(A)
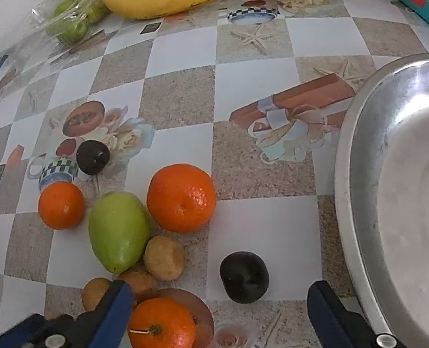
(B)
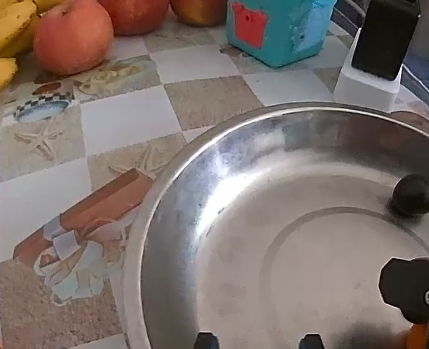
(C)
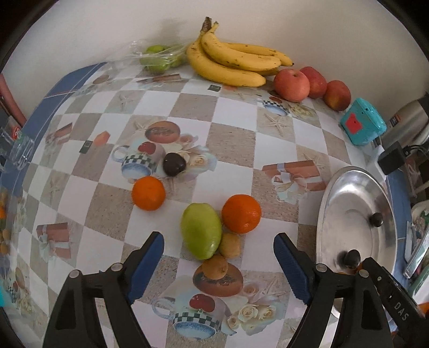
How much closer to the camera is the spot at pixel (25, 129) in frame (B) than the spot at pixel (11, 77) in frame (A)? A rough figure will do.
116 mm
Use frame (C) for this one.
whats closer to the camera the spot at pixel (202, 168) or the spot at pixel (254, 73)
the spot at pixel (202, 168)
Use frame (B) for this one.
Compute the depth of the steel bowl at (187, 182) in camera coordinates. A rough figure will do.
191 mm
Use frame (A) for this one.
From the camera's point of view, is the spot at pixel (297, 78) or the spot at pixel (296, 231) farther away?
the spot at pixel (297, 78)
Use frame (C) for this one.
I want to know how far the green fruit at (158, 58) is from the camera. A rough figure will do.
225 mm
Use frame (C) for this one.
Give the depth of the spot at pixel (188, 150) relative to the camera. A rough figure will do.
206 mm
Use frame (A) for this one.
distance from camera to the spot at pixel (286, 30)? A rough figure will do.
233 mm
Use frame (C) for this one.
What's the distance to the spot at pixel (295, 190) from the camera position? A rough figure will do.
199 mm
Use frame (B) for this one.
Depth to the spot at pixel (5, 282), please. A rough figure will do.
178 mm
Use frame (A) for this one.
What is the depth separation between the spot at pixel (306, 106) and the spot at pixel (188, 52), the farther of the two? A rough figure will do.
56 mm
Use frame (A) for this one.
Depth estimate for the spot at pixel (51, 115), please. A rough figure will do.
272 mm
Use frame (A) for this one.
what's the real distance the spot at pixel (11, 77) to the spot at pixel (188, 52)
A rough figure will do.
350 mm
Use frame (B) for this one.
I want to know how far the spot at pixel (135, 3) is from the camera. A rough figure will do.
331 mm
